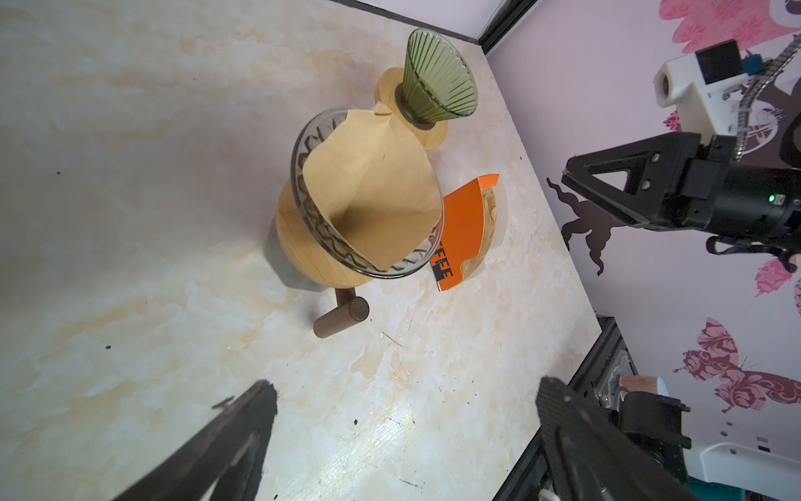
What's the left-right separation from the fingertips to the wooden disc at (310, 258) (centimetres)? left 6.6 cm
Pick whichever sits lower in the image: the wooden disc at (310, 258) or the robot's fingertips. the robot's fingertips
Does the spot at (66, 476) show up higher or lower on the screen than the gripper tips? lower
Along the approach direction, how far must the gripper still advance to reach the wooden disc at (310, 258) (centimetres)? 11.2 cm
